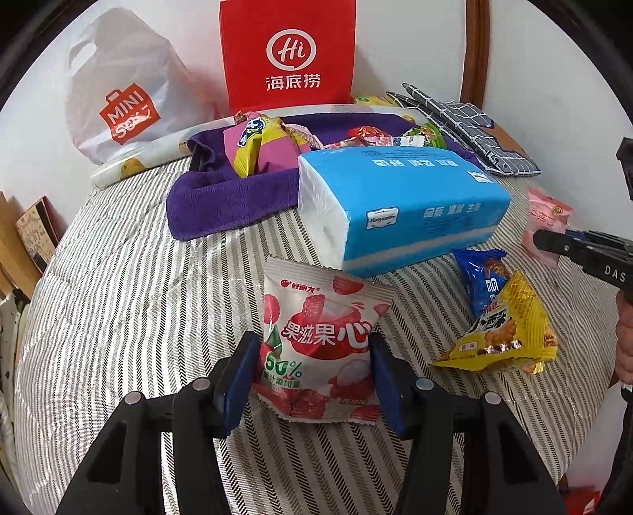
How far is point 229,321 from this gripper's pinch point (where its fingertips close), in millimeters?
49

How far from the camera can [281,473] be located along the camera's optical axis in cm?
8.2

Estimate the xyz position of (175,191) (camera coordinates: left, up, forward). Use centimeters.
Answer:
(11.2, 6.9, 16.8)

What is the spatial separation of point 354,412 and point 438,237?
0.120 m

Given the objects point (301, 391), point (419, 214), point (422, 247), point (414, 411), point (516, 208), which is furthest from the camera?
point (516, 208)

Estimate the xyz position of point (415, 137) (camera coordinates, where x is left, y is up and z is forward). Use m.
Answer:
(-0.119, 0.159, 0.230)

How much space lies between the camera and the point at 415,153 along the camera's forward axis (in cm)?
15.7

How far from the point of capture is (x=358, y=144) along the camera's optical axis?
262 mm

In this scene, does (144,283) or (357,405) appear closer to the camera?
(357,405)

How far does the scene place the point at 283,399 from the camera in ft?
0.308

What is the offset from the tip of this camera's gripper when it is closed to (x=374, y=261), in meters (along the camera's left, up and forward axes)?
(-0.037, 0.043, 0.011)

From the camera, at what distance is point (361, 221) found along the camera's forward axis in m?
0.113

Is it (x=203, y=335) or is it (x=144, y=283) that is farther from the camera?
(x=144, y=283)

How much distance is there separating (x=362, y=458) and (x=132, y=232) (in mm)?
271

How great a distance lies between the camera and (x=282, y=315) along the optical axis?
105 millimetres

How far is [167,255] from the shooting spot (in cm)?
17.3

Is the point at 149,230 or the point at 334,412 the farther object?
the point at 149,230

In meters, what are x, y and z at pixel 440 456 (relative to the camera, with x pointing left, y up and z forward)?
(-0.033, -0.046, 0.043)

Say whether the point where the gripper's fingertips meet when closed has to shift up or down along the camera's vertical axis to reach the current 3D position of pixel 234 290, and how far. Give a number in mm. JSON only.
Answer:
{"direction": "up", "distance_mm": 25}

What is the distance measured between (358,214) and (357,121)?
1.066ft

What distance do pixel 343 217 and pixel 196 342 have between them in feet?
0.345

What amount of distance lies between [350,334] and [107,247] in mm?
249

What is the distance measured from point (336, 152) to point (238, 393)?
5.99 inches

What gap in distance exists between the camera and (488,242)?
184mm

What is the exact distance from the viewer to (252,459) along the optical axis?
8.6cm

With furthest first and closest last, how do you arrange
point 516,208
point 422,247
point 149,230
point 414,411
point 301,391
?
1. point 516,208
2. point 149,230
3. point 422,247
4. point 301,391
5. point 414,411

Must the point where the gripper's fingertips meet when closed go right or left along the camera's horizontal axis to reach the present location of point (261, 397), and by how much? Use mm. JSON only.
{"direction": "left", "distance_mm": 22}
